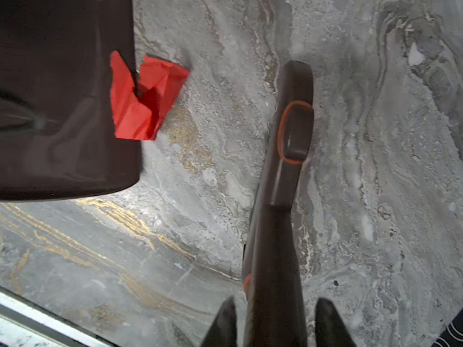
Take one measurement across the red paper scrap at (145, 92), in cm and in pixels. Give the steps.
Actual size ~ 6.5 cm
Edges: (138, 140), (151, 57)
Apparent size = sqrt((151 - 138)**2 + (140 - 57)**2) = 84 px
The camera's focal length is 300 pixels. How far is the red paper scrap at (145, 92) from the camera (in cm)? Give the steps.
Depth = focal length * actual size / apparent size = 300 * 6.5 / 84 = 23.2 cm
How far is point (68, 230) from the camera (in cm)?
26.0
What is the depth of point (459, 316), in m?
0.459
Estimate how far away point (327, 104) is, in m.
0.294
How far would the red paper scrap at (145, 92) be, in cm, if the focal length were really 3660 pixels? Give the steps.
Depth = focal length * actual size / apparent size = 3660 * 6.5 / 84 = 283.2 cm
